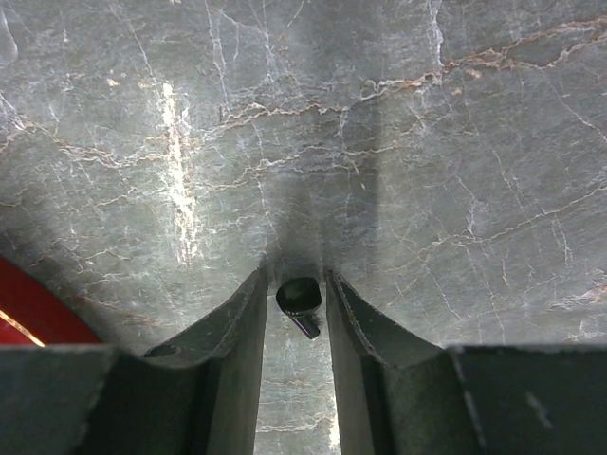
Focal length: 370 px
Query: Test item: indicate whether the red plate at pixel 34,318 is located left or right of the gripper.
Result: left
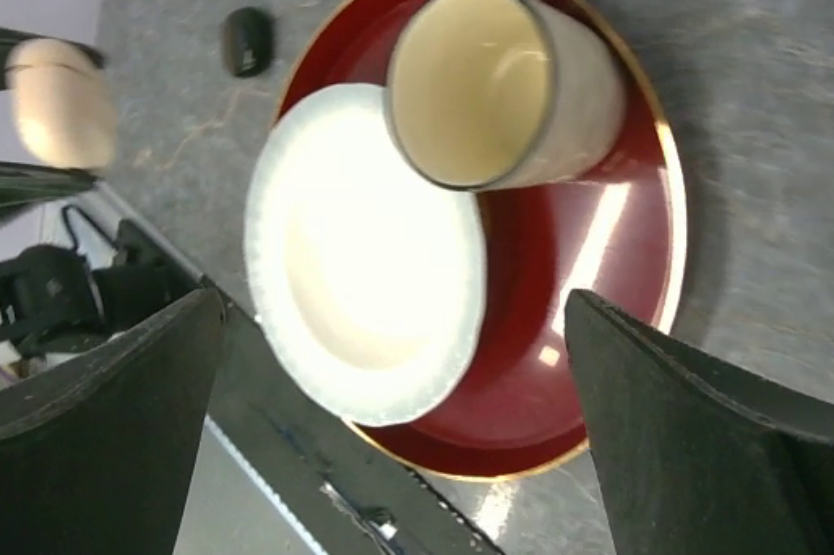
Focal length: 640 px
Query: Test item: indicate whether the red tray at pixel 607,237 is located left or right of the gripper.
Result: right
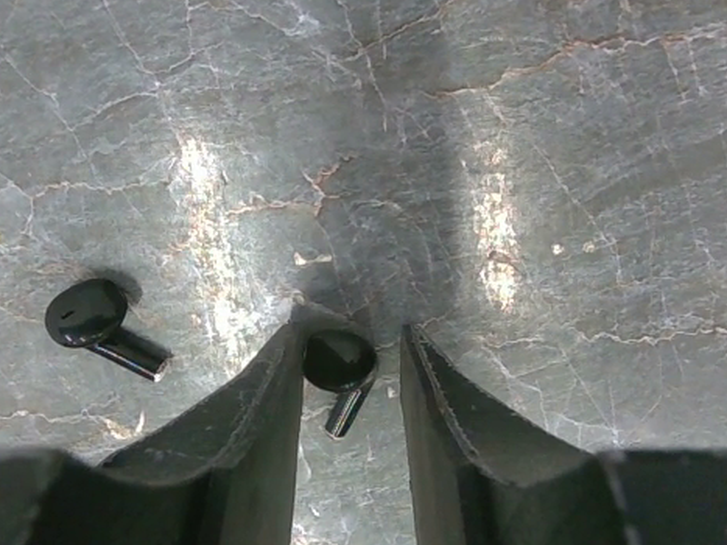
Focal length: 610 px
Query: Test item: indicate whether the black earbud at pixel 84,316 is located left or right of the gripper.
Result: left
